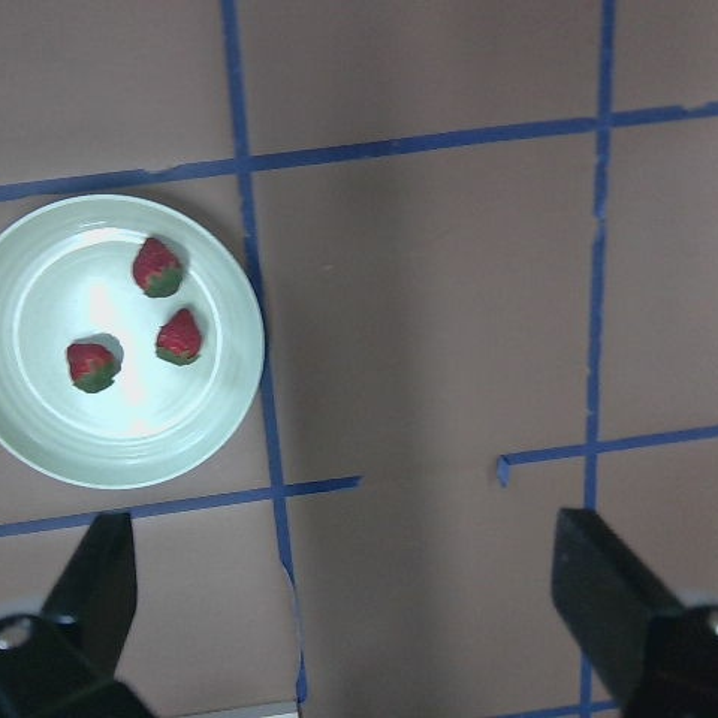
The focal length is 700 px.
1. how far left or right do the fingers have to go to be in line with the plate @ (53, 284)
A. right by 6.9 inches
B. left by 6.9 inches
B. left by 6.9 inches
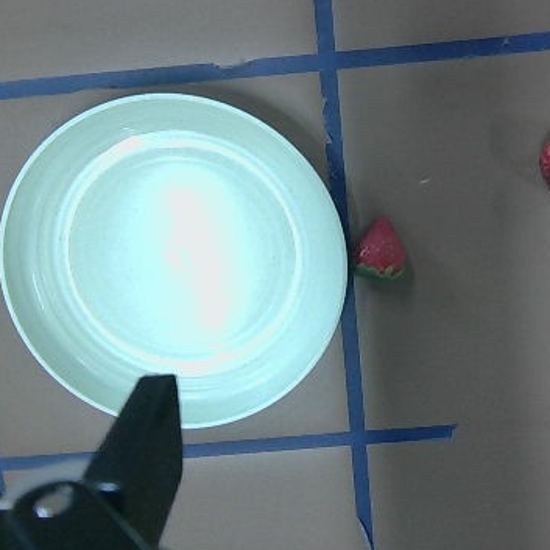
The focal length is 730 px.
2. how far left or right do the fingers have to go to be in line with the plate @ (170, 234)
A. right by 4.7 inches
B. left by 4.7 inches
B. left by 4.7 inches
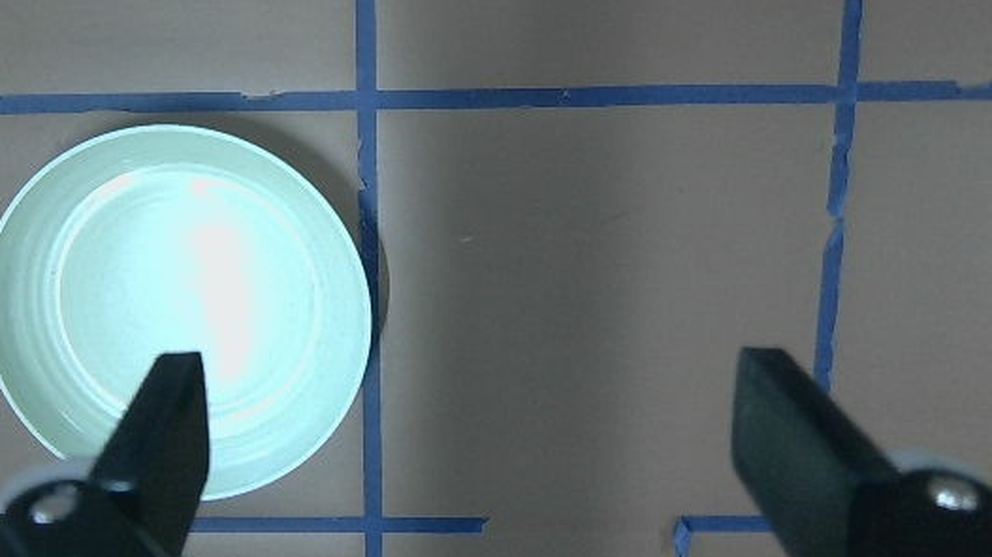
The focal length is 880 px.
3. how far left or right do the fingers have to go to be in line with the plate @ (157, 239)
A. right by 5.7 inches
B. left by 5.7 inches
B. left by 5.7 inches
